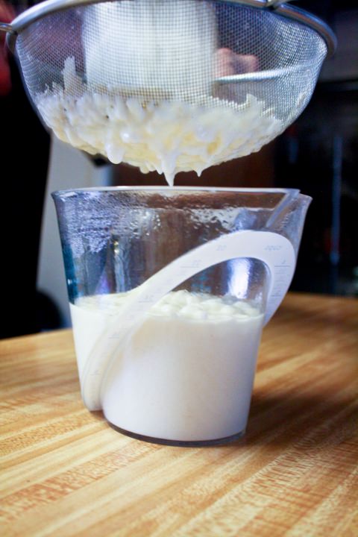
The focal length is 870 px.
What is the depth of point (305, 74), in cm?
57.9
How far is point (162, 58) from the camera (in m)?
0.522
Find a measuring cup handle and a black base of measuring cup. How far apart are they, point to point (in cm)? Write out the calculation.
Measuring cup handle: pixel (178, 275), depth ~ 49.3 cm
Black base of measuring cup: pixel (180, 442), depth ~ 51.4 cm
Offset in the image plane ~ 9.8 cm
Depth offset = 51.4 - 49.3 = 2.1 cm
Total distance = sqrt(offset in the image plane**2 + depth offset**2) = sqrt(9.8**2 + 2.1**2) = 10.0 cm
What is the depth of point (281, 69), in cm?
55.8
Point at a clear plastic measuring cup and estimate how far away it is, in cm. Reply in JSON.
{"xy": [176, 301], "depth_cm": 51.4}
